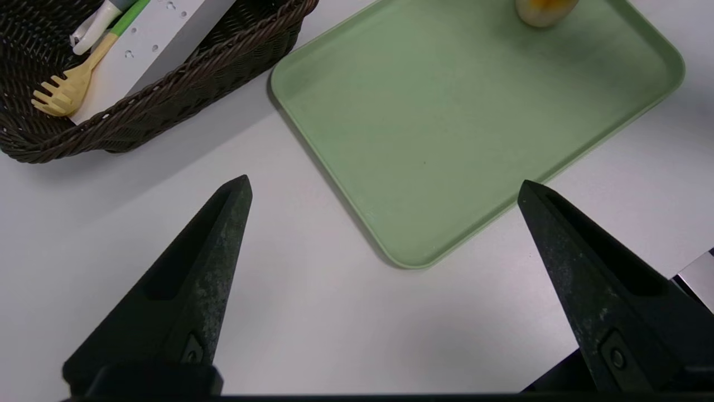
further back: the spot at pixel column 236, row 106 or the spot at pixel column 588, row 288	The spot at pixel column 236, row 106.
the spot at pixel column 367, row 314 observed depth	13.6 in.
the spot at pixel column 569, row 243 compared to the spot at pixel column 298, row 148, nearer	The spot at pixel column 569, row 243.
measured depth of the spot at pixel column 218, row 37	15.7 in.
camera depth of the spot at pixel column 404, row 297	13.7 in.
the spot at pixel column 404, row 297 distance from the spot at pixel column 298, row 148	7.4 in.
